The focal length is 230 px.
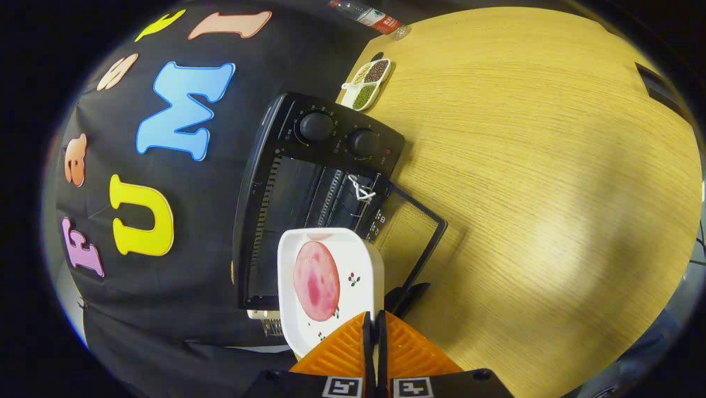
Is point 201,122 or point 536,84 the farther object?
point 201,122

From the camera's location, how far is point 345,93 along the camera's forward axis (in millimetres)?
503

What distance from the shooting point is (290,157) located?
237 mm

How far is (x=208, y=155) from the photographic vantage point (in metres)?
0.585

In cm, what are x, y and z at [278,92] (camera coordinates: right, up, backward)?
(-23.0, 37.1, -59.9)

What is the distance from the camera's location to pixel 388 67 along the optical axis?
388mm

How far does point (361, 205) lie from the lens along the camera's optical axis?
0.963ft

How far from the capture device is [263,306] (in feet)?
0.955

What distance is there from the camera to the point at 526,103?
178mm

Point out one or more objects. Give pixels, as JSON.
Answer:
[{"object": "white dish", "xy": [353, 274]}]

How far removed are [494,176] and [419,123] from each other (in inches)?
5.95

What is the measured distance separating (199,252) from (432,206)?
2.500 ft

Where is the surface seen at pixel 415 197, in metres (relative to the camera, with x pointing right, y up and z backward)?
(0.080, 0.004, -0.288)

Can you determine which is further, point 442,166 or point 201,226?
point 201,226

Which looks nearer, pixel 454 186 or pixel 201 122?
pixel 454 186

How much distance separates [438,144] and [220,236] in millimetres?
713

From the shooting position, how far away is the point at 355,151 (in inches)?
10.28

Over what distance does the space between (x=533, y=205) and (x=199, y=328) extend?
3.912ft
